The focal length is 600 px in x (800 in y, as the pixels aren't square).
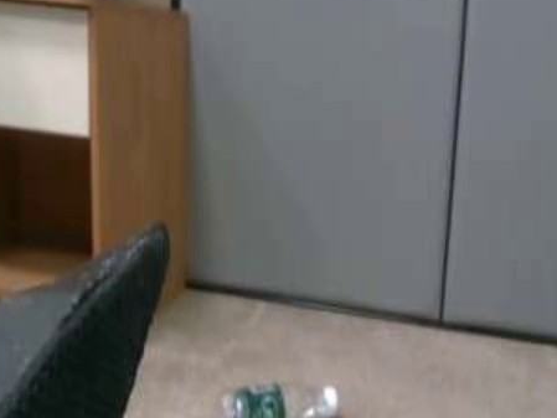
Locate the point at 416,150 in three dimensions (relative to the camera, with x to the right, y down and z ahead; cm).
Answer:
(27.8, -8.9, 119.7)

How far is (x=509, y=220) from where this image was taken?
3.823 ft

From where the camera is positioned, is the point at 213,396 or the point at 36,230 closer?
the point at 213,396

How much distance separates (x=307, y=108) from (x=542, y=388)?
61.7cm

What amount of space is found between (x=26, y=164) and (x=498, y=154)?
1.00 m

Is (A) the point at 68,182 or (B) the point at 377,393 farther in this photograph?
(A) the point at 68,182

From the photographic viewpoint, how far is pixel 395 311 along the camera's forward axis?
1276mm

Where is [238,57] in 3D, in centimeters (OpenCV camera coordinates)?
(-7.7, -23.2, 126.9)

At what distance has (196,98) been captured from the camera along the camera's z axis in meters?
1.31

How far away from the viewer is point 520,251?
117.0 centimetres

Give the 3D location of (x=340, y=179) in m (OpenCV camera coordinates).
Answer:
(0.131, -0.047, 1.256)

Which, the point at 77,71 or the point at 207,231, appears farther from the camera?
the point at 207,231

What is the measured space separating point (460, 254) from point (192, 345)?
1.792ft

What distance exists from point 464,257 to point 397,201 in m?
0.17

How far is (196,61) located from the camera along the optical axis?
4.259 ft

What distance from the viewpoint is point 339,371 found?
1060mm

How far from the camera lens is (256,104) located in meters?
1.28

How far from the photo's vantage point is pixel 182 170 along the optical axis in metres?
1.32

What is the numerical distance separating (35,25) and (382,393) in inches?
27.27

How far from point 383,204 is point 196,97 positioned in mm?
427

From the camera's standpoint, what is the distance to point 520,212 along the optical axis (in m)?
1.16
